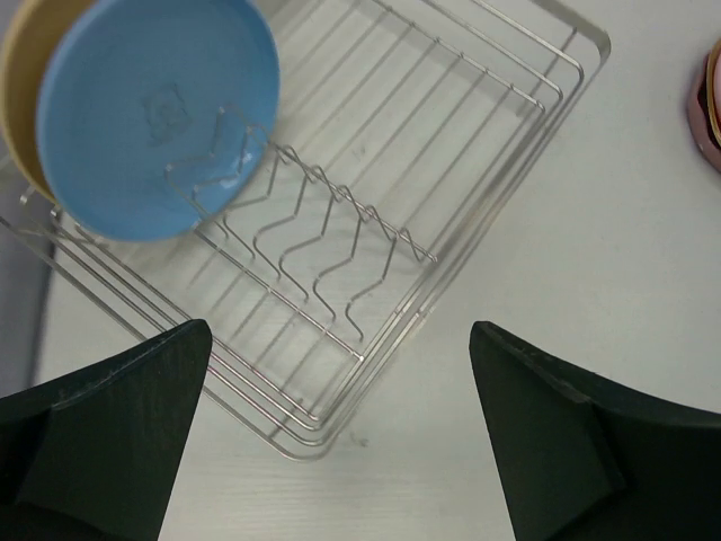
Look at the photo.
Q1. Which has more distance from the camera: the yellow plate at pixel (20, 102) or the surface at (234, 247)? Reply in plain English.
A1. Seen from the camera, of the surface at (234, 247) and the yellow plate at pixel (20, 102) the further one is the surface at (234, 247).

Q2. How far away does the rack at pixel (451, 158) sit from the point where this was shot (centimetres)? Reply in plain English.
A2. The photo places the rack at pixel (451, 158) at a depth of 43 centimeters.

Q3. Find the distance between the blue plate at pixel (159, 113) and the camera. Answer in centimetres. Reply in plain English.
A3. The distance between the lens and the blue plate at pixel (159, 113) is 32 centimeters.

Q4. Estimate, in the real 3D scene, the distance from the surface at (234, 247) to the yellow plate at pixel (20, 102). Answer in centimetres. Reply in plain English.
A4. Taking depth into account, the surface at (234, 247) and the yellow plate at pixel (20, 102) are 19 centimeters apart.

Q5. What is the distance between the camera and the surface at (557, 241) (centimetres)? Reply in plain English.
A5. The camera is separated from the surface at (557, 241) by 42 centimeters.

